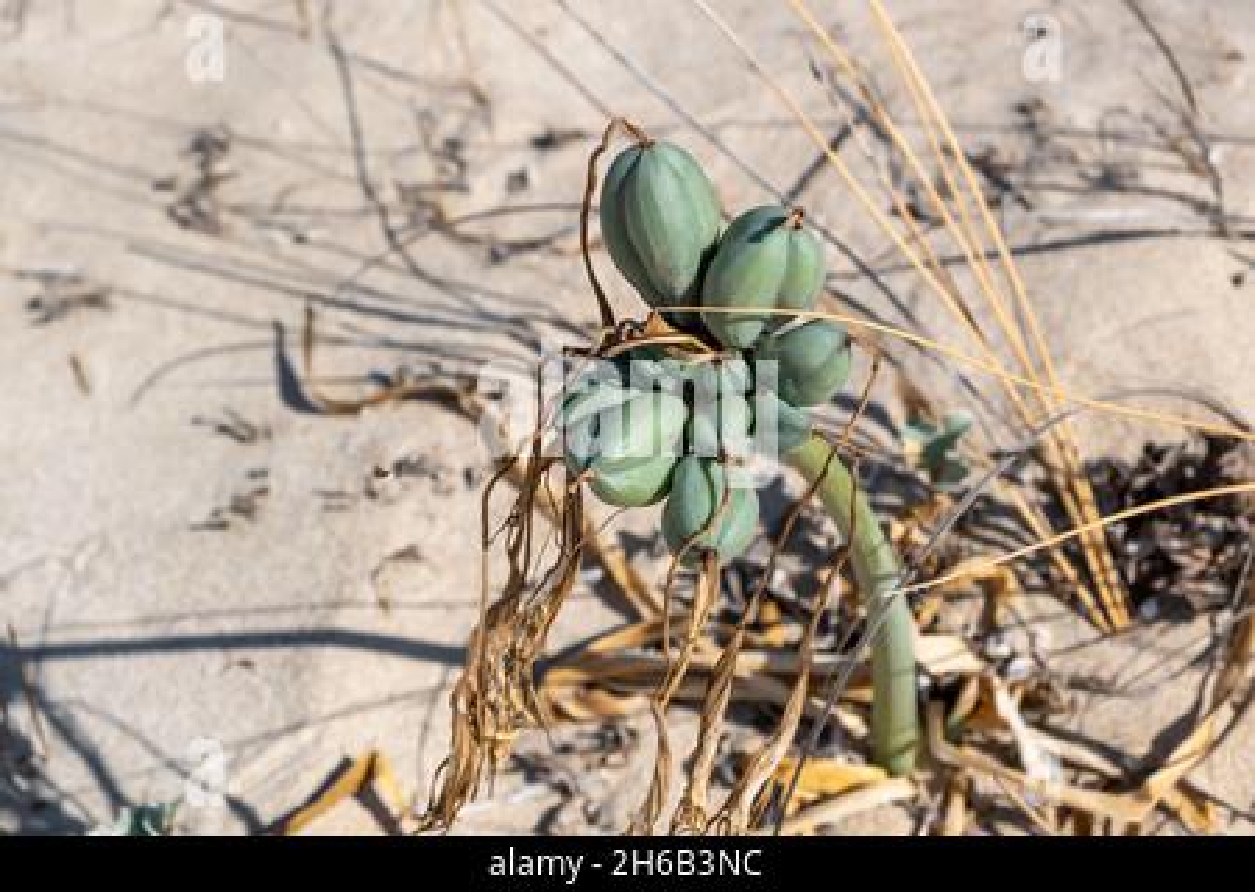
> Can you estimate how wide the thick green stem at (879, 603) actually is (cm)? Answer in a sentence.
To grasp the thick green stem at (879, 603), the gripper must open about 0.8 cm.
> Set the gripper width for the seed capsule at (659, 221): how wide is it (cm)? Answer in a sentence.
A grasp on the seed capsule at (659, 221) requires a jaw opening of about 2.2 cm.
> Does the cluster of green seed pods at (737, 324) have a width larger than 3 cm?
yes
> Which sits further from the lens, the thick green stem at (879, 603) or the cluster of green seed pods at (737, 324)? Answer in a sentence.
Depth comparison of the cluster of green seed pods at (737, 324) and the thick green stem at (879, 603): the farther is the thick green stem.
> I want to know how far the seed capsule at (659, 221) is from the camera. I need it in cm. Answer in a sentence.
The camera sees the seed capsule at (659, 221) at a depth of 43.5 cm.
